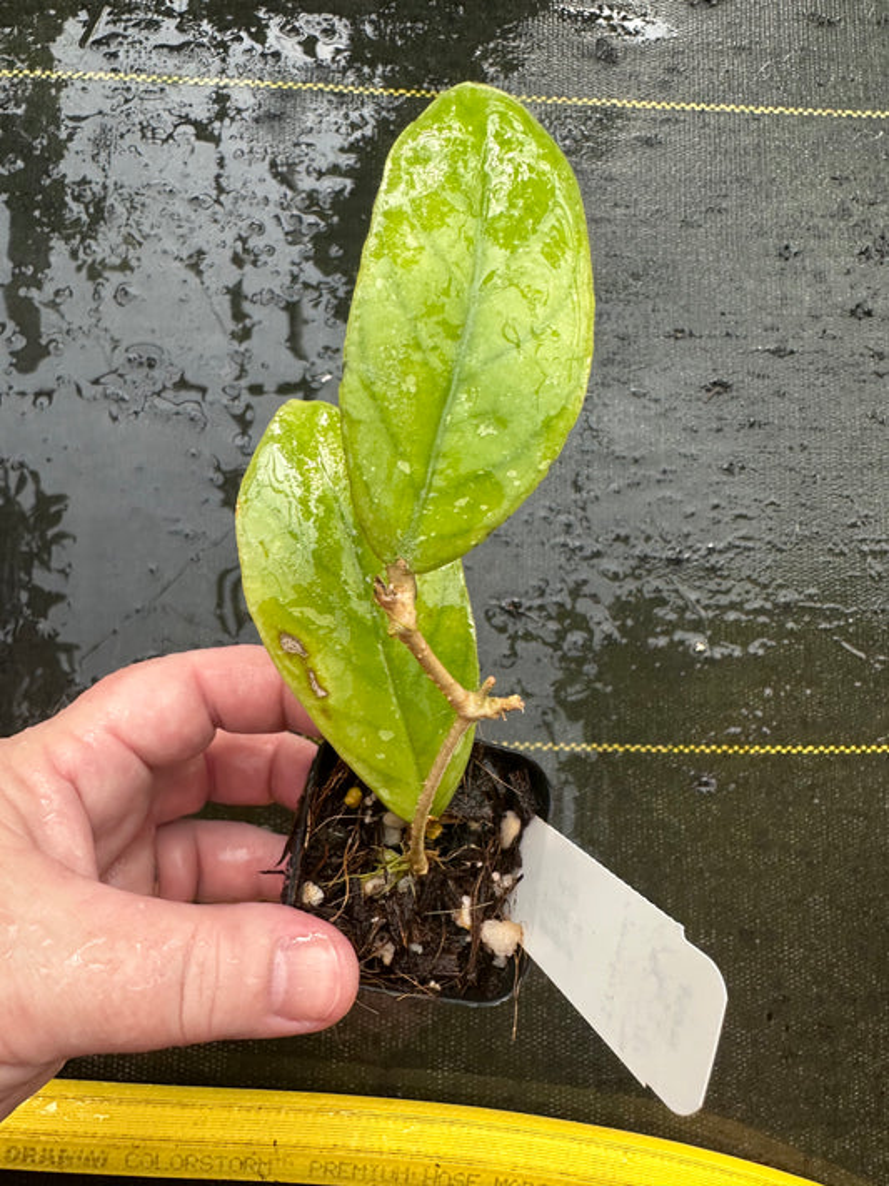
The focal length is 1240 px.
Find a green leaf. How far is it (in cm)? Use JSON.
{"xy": [464, 327], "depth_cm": 19.6}
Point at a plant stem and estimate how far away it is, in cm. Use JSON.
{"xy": [451, 688], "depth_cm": 20.7}
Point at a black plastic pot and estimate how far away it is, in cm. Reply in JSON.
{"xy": [511, 796], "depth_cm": 29.5}
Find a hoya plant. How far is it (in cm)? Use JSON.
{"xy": [424, 444], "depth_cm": 20.0}
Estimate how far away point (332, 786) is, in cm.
28.9
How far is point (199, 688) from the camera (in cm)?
34.0
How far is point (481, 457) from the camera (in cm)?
20.0
